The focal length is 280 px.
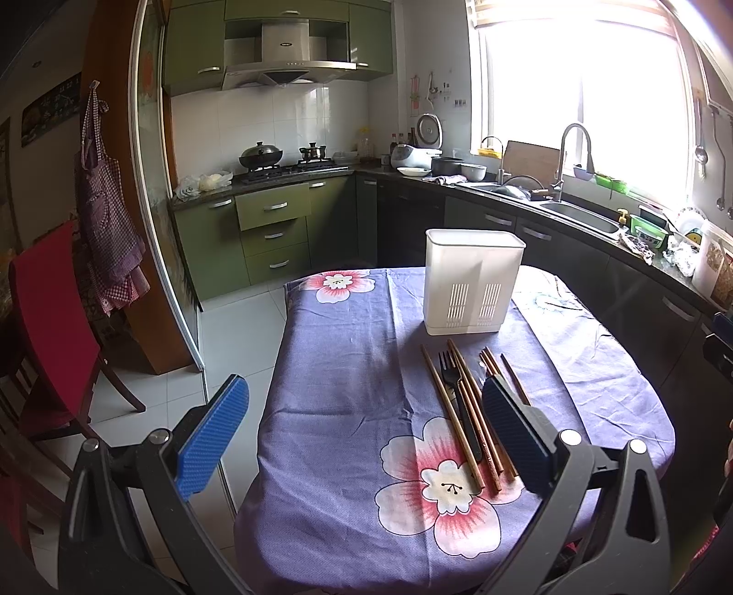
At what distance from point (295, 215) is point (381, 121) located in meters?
1.251

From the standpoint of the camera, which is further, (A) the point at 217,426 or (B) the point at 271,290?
(B) the point at 271,290

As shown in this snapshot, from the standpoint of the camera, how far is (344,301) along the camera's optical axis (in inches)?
21.26

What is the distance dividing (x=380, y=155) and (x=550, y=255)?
6.130 feet

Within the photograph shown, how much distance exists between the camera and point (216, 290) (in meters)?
1.793

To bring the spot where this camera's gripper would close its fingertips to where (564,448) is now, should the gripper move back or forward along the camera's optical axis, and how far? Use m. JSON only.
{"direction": "back", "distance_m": 0.073}

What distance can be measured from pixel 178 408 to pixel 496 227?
1.681 m

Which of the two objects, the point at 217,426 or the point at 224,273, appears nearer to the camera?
the point at 217,426

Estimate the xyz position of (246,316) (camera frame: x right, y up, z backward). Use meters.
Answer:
(-0.773, -0.111, -1.740)

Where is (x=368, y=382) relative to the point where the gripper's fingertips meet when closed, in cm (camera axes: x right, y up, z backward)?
(0.6, -7.6, -23.7)

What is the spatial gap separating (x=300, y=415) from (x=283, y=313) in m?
1.517

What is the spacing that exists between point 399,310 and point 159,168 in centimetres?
167.5

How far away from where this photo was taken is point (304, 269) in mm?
2078

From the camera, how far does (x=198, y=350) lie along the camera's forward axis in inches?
51.94

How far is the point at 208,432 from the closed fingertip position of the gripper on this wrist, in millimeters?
75

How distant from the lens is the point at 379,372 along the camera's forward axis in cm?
38.1

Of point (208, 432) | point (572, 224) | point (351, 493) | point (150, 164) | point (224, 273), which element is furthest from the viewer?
point (224, 273)

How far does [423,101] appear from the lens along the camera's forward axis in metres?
1.740

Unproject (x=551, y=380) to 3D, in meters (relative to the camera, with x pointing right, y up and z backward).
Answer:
(0.278, -0.119, -0.338)

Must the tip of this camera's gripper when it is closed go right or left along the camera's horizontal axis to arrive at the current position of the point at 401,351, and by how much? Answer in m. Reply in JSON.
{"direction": "right", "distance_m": 0.056}

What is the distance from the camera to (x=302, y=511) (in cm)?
21.4

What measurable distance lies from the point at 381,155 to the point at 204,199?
5.054ft

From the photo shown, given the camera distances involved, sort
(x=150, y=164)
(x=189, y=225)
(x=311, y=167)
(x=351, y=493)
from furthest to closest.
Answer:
1. (x=311, y=167)
2. (x=189, y=225)
3. (x=150, y=164)
4. (x=351, y=493)

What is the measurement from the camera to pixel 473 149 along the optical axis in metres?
1.595

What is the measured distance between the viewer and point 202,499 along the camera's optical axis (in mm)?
725

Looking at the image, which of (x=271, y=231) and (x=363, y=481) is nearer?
(x=363, y=481)

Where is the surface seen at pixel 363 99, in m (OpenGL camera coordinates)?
(-0.005, 1.868, -2.141)
